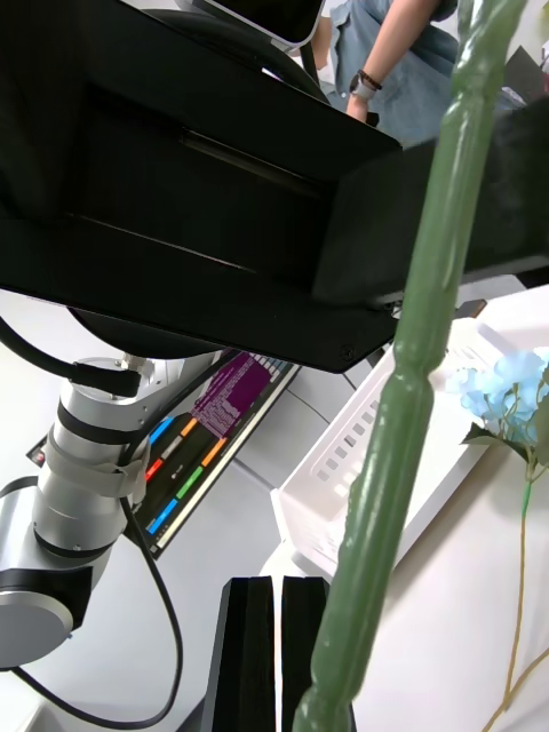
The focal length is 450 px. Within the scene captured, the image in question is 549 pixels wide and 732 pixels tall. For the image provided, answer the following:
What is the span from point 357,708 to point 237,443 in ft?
5.328

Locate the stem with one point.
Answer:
(418, 378)

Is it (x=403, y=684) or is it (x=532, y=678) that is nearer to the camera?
(x=532, y=678)

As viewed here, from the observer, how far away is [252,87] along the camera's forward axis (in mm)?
95

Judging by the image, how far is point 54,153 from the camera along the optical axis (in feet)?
0.281

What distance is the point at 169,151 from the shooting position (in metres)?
0.093

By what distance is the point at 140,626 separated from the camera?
246.6 cm

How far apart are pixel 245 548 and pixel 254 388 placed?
100.2 centimetres

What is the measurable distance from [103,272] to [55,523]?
0.917ft

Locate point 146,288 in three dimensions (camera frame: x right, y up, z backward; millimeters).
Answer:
(-26, 17, -97)

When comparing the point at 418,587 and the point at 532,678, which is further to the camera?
the point at 418,587

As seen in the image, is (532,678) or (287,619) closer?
(287,619)

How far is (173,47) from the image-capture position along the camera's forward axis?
0.090 metres

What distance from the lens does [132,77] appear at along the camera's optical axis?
0.291 ft

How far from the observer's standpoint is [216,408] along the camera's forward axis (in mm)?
2033

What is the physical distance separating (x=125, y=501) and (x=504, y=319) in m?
0.672

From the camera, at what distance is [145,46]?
89 mm

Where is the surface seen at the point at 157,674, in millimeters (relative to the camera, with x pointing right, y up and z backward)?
(-622, -1718, -2488)
